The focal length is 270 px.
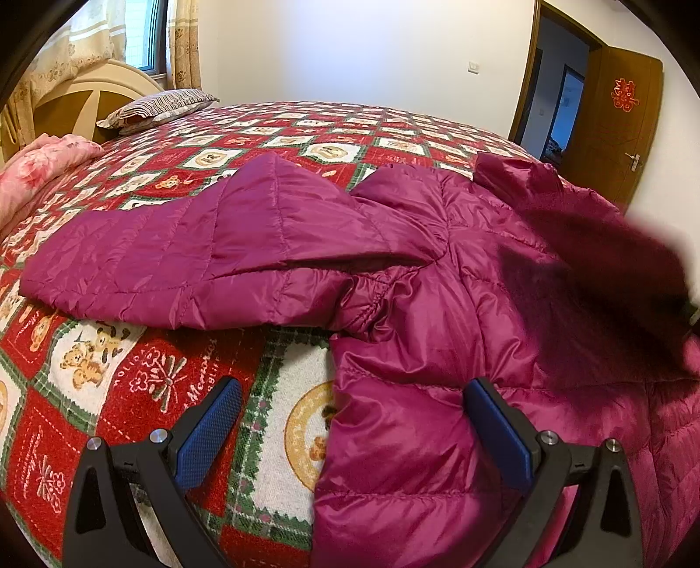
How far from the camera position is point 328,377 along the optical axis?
114mm

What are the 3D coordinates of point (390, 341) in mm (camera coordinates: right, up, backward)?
(15, -16, -106)

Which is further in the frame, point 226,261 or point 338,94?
point 338,94

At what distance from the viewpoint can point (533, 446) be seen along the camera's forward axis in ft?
0.19

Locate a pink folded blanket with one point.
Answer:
[39,170]

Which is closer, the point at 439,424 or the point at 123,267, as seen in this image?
the point at 439,424

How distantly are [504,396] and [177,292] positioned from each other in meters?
0.16

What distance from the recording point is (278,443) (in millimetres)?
91

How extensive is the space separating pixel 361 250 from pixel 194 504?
12.8 centimetres

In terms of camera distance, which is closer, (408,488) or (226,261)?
(408,488)

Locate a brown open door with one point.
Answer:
[612, 126]

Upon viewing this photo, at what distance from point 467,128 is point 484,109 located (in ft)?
3.95

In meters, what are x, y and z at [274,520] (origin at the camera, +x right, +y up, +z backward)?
(-0.028, -0.078, -0.069)

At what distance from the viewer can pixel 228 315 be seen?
101mm

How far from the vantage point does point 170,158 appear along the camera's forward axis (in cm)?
33.3

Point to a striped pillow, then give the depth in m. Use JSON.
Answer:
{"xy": [162, 107], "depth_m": 0.724}

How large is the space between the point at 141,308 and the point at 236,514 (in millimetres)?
111

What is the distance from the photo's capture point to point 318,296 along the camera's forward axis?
105 millimetres

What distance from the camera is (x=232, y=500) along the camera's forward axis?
0.233 feet

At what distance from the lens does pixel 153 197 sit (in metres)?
0.24
